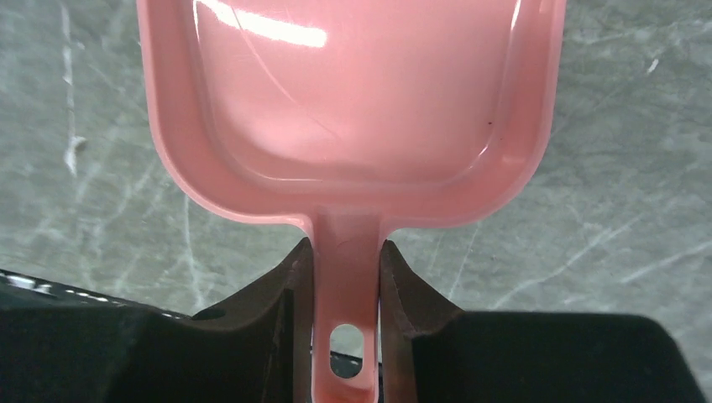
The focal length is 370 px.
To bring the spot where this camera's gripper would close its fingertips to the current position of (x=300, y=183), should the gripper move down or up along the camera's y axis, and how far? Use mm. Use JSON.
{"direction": "up", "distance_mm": 25}

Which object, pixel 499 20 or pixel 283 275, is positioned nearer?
pixel 283 275

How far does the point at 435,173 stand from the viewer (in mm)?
150

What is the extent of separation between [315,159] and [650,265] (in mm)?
269

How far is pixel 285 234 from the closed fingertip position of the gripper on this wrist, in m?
0.13

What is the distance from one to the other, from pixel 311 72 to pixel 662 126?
0.22m

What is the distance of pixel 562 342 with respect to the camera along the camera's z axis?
32 millimetres

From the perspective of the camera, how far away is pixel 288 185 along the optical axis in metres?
0.15

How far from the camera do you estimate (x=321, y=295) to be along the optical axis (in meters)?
0.13

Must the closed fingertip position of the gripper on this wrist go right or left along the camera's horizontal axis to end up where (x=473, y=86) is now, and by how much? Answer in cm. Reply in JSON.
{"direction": "right", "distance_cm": 4.9}

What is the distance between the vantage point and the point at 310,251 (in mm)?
125

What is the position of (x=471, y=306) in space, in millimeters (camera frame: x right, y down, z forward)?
(86, 84, 289)

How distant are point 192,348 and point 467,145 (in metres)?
0.13

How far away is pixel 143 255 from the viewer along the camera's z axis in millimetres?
281

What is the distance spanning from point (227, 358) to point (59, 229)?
0.31 m

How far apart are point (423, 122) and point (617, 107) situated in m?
0.15

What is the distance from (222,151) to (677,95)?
0.26 metres

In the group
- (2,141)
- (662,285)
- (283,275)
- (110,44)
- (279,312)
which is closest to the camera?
(279,312)

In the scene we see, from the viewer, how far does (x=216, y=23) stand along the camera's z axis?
13.6 centimetres

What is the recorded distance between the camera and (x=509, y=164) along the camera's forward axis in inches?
5.35

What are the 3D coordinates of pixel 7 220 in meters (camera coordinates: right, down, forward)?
(-0.267, 0.015, 0.271)

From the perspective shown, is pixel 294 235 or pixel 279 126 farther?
pixel 294 235

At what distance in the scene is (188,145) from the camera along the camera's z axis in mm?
135

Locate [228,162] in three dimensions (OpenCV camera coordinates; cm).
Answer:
(-5.4, -1.5, 14.6)

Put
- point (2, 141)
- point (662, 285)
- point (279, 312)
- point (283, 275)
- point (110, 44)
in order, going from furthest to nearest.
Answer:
point (662, 285) > point (2, 141) > point (110, 44) > point (283, 275) > point (279, 312)

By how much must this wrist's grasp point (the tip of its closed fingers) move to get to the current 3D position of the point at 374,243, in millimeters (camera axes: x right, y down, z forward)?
(10, -3, -18)

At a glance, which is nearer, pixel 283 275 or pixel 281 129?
pixel 283 275
